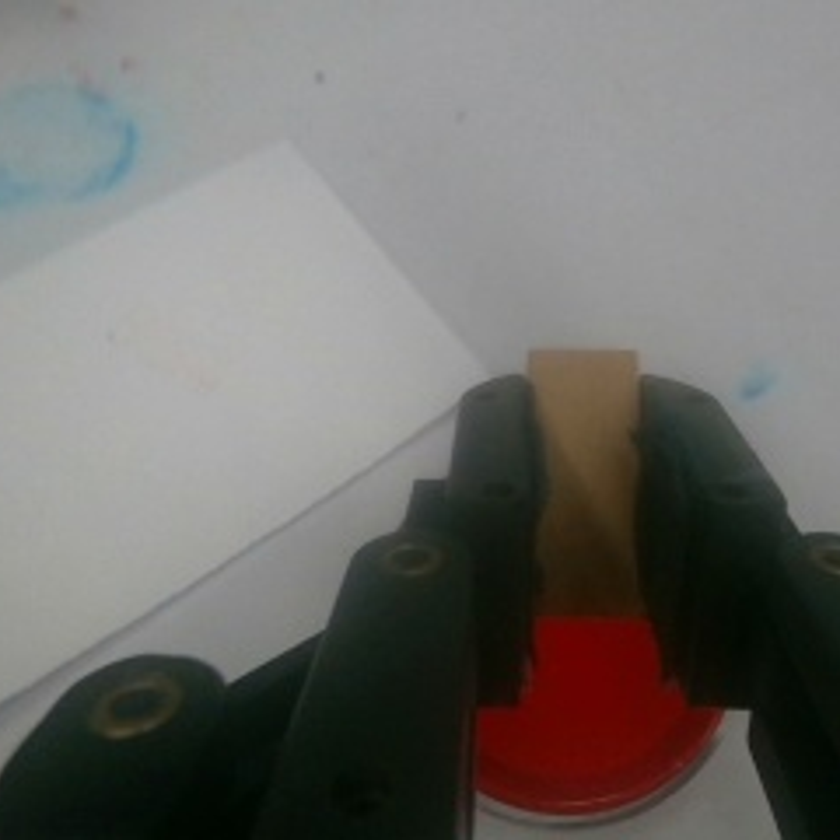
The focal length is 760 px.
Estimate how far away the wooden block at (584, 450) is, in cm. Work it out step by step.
Actual size ≈ 3.3 cm
Edges: (583, 350), (588, 613)
Apparent size = √((588 - 583)² + (613 - 350)²) = 263 px
Distance = focal length × actual size / apparent size = 760 × 3.3 / 263 = 9.5 cm
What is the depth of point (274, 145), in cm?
22.1
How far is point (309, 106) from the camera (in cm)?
22.7
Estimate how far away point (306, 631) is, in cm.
16.7
